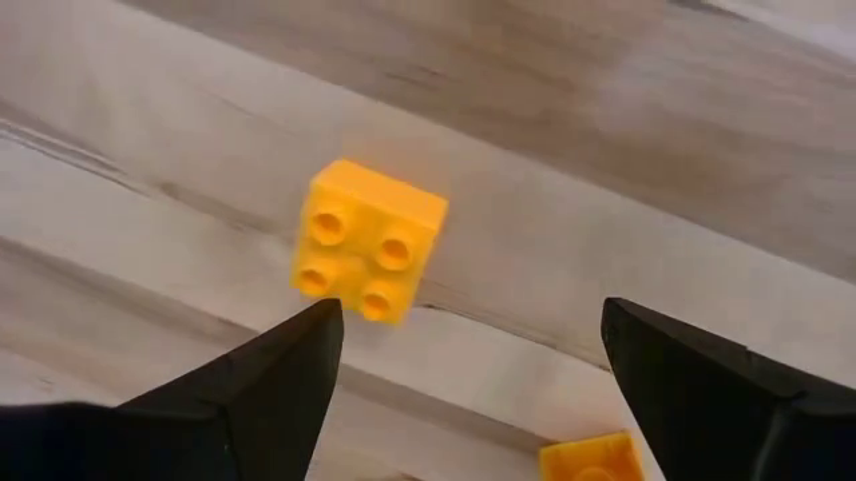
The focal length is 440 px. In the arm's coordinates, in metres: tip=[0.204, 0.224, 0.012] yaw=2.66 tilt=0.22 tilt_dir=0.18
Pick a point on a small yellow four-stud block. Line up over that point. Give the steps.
Small yellow four-stud block: at (364, 241)
Spot straight below the gripper: (484, 276)
Offset right in the picture ≈ -0.026 m
Offset up in the picture ≈ 0.021 m
Picture right, in the arm's axes = (cos(yaw), sin(yaw)) = (cos(2.66), sin(2.66)) = (-0.886, 0.463)
Picture up, in the arm's axes = (-sin(yaw), cos(yaw)) = (-0.463, -0.886)
Move = offset right × picture right + offset up × picture up = -0.026 × (-0.886, 0.463) + 0.021 × (-0.463, -0.886) = (0.013, -0.031) m
Target = tip + move = (0.204, 0.224) + (0.013, -0.031) = (0.217, 0.193) m
Distance to move = √(0.013² + (-0.031)²) = 0.034 m
Lined up before moving (within 0.02 m)? 0.034 ≥ 0.02, so no
